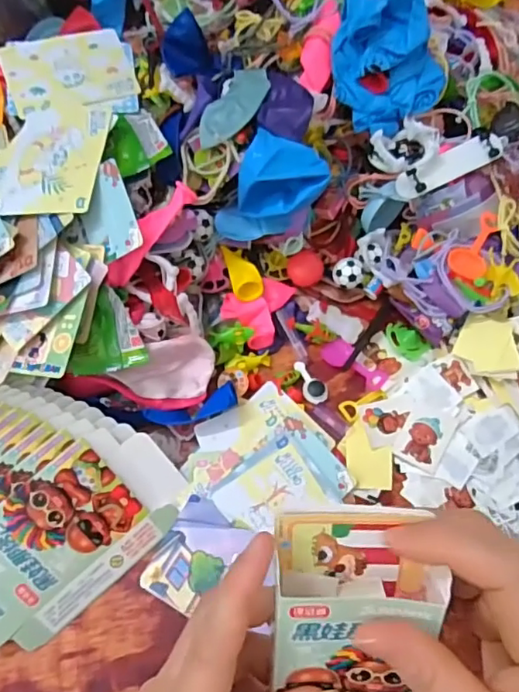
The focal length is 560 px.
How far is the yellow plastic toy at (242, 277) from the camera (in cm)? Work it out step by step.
Endpoints: (229, 248), (245, 302)
Real span ≈ 4.1 cm
Apparent span = √((245 − 229)² + (302 − 248)²) = 56 px
Depth = focal length × real span / apparent span = 560 × 4.1 / 56 = 41.0 cm
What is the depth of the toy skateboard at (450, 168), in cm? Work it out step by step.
Endpoints: (395, 190), (506, 137)
Real span ≈ 8.4 cm
Apparent span = √((506 − 395)² + (190 − 137)²) = 123 px
Depth = focal length × real span / apparent span = 560 × 8.4 / 123 = 38.2 cm
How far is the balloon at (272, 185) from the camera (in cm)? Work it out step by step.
Endpoints: (285, 138), (239, 241)
Real span ≈ 7.5 cm
Apparent span = √((285 − 239)² + (241 − 138)²) = 113 px
Depth = focal length × real span / apparent span = 560 × 7.5 / 113 = 37.2 cm
